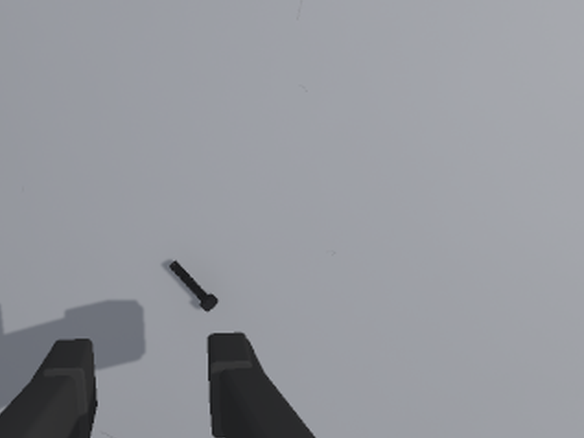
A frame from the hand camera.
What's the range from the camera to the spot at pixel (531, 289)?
Roughly 7.9 in
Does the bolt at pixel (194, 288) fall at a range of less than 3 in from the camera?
No
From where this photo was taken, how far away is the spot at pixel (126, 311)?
Roughly 7.7 in
